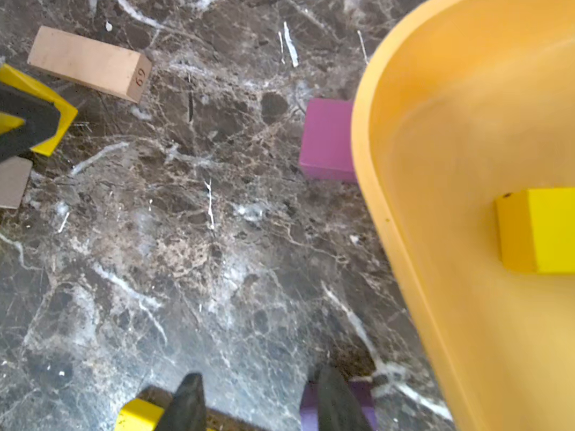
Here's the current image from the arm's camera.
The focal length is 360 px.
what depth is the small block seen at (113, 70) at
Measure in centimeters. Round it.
21 centimeters
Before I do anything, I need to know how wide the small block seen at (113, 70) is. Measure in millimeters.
26 millimeters
